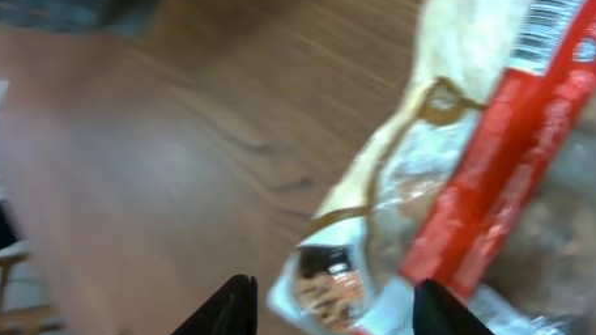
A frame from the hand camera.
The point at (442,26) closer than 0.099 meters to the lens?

No.

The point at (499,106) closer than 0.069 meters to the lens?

No.

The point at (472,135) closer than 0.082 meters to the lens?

No.

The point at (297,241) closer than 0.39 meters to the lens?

Yes.

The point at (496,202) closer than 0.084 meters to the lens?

No.

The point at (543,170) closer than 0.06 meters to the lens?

No.

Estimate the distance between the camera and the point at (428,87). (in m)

About 0.187 meters from the camera.

